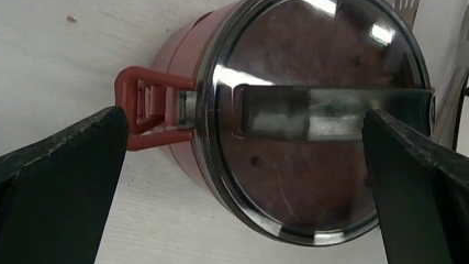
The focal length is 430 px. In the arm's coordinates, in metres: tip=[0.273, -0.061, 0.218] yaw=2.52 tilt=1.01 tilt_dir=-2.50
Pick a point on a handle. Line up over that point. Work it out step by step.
Handle: at (148, 111)
Spot straight below the gripper: (194, 111)
Error right in the image: about -0.015 m
Error up in the image: about -0.001 m
Image right, in the arm's axes = (cos(yaw), sin(yaw)) = (cos(2.52), sin(2.52)) = (-0.813, 0.582)
Image up, in the arm's axes = (-sin(yaw), cos(yaw)) = (-0.582, -0.813)
Move = error right * image right + error up * image up = -0.015 * (-0.813, 0.582) + (-0.001) * (-0.582, -0.813) = (0.013, -0.008) m
Target = tip + move = (0.273, -0.061) + (0.013, -0.008) = (0.286, -0.069) m
Length of the move = sqrt(0.013^2 + (-0.008)^2) = 0.015 m
Lined up before moving (within 0.02 m)? 0.015 < 0.02, so yes
